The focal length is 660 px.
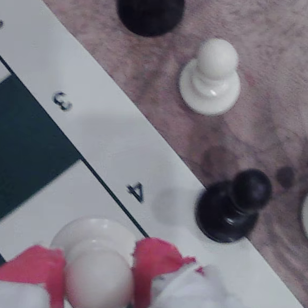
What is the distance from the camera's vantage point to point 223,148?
20.0 centimetres

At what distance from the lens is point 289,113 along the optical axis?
0.665 feet

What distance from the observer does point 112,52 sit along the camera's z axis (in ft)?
0.679

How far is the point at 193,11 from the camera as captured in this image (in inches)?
8.30

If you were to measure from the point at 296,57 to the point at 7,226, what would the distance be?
0.106 meters

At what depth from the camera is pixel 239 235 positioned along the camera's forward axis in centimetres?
18.7

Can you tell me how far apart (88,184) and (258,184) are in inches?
2.16

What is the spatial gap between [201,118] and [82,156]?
1.51 inches

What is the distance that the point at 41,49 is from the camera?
0.675 ft

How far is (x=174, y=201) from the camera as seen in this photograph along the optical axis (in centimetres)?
19.5

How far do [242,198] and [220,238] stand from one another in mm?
24

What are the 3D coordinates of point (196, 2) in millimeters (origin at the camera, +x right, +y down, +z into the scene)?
(15, -49, 212)

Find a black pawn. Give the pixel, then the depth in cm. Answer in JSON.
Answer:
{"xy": [231, 206], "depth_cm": 18.1}

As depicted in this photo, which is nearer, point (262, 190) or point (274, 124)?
point (262, 190)

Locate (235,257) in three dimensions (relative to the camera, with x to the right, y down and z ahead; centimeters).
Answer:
(2.5, 3.1, 19.1)

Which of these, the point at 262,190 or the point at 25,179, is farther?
the point at 25,179

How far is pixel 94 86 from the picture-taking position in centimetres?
20.3
